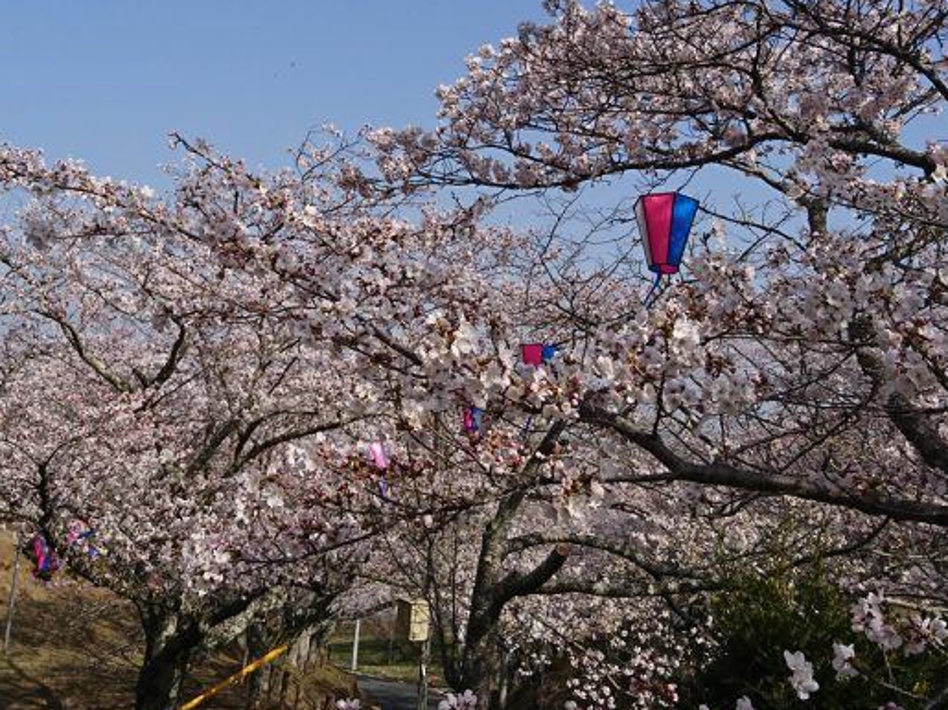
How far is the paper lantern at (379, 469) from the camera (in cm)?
344.5
